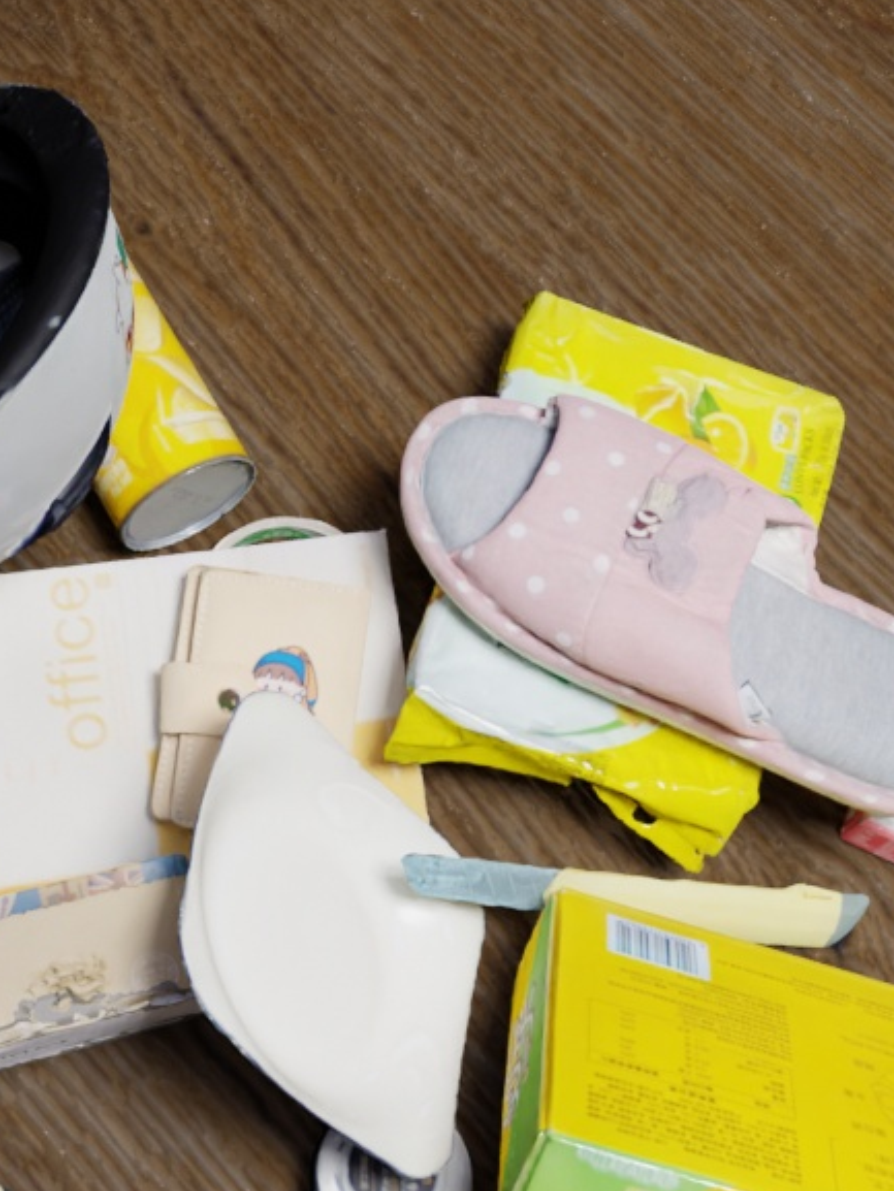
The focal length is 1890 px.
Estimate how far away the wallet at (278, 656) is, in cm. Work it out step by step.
Opposite edges: (190, 571), (190, 828)
True span ≈ 11.0 cm
Span in pixels = 828 - 571 = 257 px
Distance = focal length × true span / span in pixels = 1890 × 11.0 / 257 = 80.9 cm
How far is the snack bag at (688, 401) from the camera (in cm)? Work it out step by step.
Opposite edges: (700, 348), (560, 784)
True span ≈ 20.5 cm
Span in pixels = √((700 - 560)² + (784 - 348)²) = 458 px
Distance = focal length × true span / span in pixels = 1890 × 20.5 / 458 = 84.6 cm
